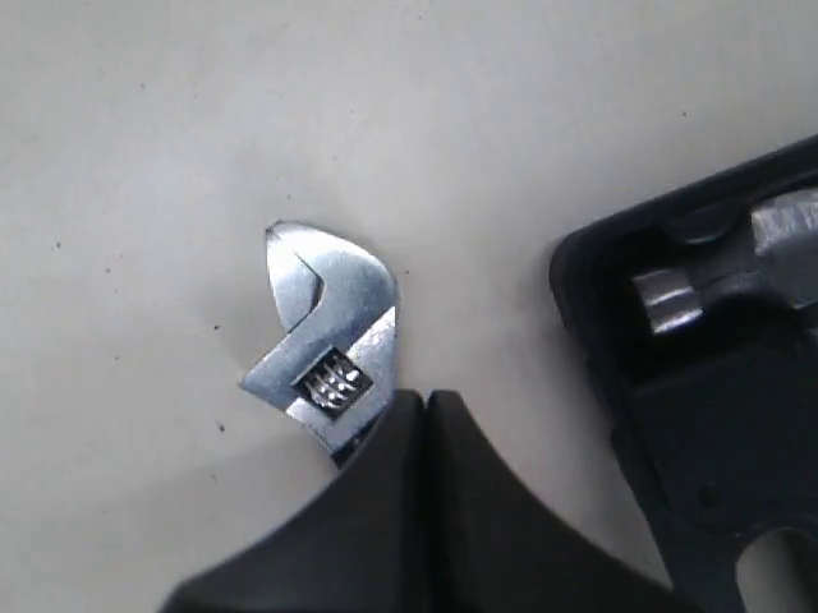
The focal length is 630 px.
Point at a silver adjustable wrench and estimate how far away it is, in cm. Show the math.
Pixel: (325, 333)
Endpoints: (310, 429), (342, 239)
Apparent size = sqrt((342 - 310)^2 + (429 - 239)^2) = 193 px
True size ≈ 5.5 cm
Distance = focal length * true size / apparent size = 630 * 5.5 / 193 = 18.0 cm
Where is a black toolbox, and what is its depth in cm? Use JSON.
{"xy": [716, 422], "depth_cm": 15.6}
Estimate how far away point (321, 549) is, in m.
0.07
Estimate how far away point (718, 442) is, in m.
0.16
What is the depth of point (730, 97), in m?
0.18
